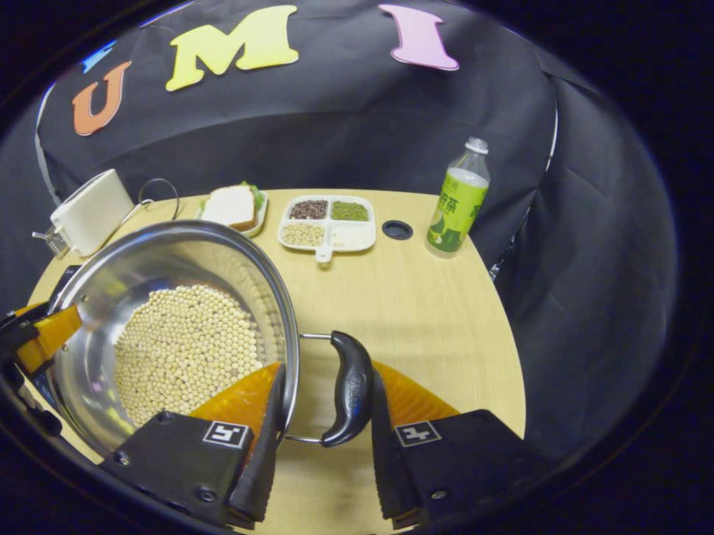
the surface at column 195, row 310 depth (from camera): 7.5 in
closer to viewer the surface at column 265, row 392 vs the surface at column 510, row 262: the surface at column 265, row 392
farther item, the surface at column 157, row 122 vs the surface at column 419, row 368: the surface at column 157, row 122
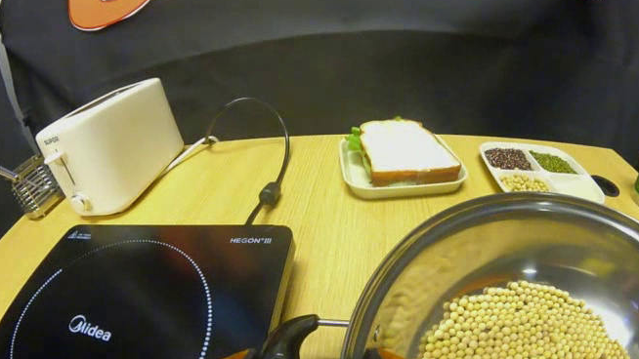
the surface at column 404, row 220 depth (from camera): 11.7 in
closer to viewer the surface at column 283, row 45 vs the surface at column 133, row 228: the surface at column 133, row 228
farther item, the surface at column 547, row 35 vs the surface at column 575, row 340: the surface at column 547, row 35
